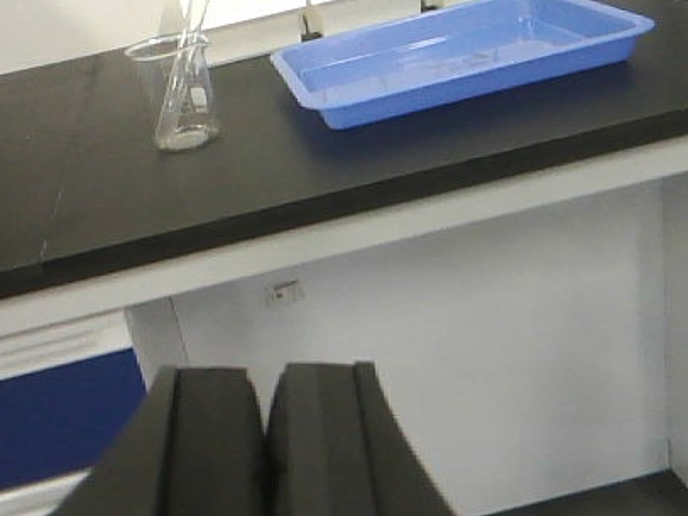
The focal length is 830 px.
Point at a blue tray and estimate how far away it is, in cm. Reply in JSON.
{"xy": [526, 36], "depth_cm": 90.3}
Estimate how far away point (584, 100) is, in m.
0.695
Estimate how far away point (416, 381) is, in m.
1.155
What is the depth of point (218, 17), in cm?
103.4
